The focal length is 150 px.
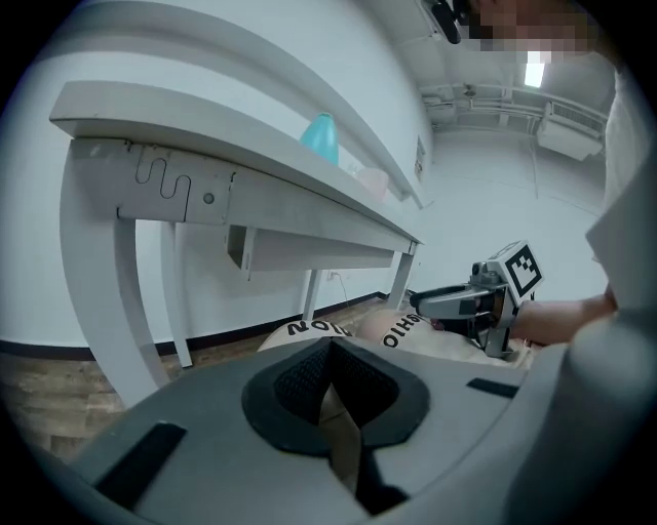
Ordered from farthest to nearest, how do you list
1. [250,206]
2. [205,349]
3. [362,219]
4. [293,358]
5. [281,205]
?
[205,349] → [362,219] → [281,205] → [250,206] → [293,358]

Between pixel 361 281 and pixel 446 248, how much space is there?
155.4 cm

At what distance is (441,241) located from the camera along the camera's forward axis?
2083mm

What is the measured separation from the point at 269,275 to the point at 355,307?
1081mm

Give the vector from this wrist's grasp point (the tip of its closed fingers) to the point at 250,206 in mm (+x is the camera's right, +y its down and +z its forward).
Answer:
(-76, -102, 11)

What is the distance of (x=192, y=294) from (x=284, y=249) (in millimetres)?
669

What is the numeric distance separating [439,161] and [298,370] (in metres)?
3.195

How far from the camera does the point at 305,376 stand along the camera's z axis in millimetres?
70

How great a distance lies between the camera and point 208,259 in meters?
0.575

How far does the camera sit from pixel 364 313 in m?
1.535

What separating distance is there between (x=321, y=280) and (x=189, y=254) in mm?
842

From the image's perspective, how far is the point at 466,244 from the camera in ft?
6.057

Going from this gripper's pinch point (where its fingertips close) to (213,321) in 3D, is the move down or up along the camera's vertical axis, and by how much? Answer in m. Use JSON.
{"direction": "down", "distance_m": 0.242}

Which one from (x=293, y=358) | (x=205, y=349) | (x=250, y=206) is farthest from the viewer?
(x=205, y=349)

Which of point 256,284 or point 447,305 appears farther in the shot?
point 256,284

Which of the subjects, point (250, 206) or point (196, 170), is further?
point (250, 206)

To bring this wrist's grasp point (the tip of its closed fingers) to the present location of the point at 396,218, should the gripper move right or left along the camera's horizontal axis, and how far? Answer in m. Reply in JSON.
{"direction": "right", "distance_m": 0.121}

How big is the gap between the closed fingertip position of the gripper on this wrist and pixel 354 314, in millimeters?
1439

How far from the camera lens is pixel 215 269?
60.5 cm

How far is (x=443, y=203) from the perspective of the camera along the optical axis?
6.658 feet

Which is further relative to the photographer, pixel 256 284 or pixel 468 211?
pixel 468 211

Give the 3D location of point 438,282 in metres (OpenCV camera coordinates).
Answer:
(1.692, 0.301, 2.118)

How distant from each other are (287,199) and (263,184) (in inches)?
1.14

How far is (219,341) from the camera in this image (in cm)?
68.8

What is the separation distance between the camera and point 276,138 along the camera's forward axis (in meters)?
0.090

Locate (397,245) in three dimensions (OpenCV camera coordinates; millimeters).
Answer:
(192, -50, 417)

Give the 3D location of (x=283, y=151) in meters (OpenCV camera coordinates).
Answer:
(-0.034, -0.083, 0.097)
